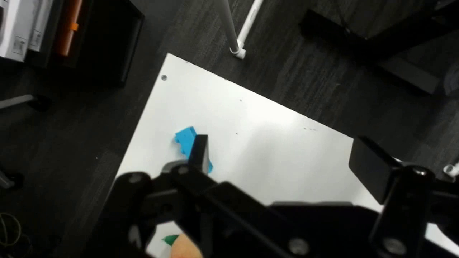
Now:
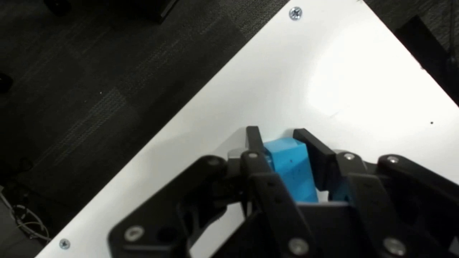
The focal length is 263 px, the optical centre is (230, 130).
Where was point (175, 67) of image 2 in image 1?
hidden
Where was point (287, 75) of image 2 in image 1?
[171, 104]
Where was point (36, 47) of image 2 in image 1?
[33, 142]
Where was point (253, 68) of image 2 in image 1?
[156, 106]
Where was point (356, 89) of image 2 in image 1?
[203, 98]
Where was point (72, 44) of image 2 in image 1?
[61, 129]
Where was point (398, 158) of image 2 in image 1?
moved
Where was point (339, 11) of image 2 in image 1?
[181, 70]
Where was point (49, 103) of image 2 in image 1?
[58, 182]
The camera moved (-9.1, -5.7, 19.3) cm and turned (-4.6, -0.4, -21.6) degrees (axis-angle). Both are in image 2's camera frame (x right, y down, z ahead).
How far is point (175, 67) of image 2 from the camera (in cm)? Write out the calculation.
Same point in image 1: hidden, so can't triangulate
Estimated depth: about 99.4 cm
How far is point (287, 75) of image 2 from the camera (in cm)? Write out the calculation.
Same point in image 1: (171, 104)
Lens distortion: small
With the camera's turn undone = (171, 104) rotated by (4.6, 0.4, 21.6) degrees = (190, 63)
Parallax in x = 190 - 287 = -97 px
Pixels from centre = 190 - 230 = -40 px
Depth = (focal length * move right - pixels from centre * move ahead) / parallax = (263 * (-9.1) - (-40) * 19.3) / (-97) = (-2393.3 - (-772)) / (-97) = -1621.3 / (-97) = 16.7 cm
